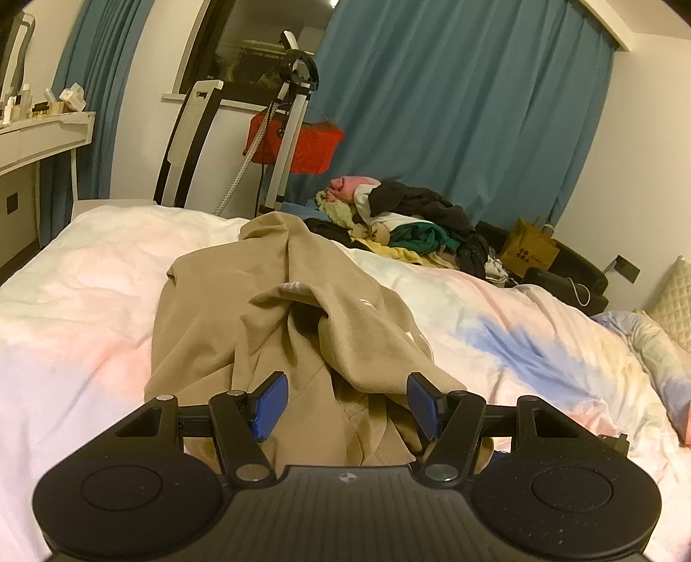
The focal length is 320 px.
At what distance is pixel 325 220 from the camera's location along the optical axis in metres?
1.270

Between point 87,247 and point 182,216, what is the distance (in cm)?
17.3

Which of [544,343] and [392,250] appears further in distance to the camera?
[392,250]

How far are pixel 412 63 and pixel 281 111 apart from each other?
799mm

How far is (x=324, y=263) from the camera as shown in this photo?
38.6 cm

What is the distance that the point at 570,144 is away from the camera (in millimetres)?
1519

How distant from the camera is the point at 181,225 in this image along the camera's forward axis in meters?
0.427

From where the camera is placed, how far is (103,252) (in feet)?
1.043

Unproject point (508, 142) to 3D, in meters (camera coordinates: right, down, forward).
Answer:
(0.860, -0.882, 1.440)

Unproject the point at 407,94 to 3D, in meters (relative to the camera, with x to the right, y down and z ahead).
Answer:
(0.272, -1.004, 1.286)

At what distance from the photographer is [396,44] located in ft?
3.708

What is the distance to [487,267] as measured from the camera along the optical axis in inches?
50.97

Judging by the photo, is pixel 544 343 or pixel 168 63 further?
pixel 168 63

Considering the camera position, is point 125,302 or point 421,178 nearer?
point 125,302

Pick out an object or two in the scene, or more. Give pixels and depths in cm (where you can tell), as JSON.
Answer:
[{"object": "tan sweatshirt", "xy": [277, 329]}, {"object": "bed", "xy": [87, 294], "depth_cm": 25.6}]

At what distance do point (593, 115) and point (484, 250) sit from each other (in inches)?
57.95

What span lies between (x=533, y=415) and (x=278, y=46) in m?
1.805

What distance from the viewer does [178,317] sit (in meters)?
0.255
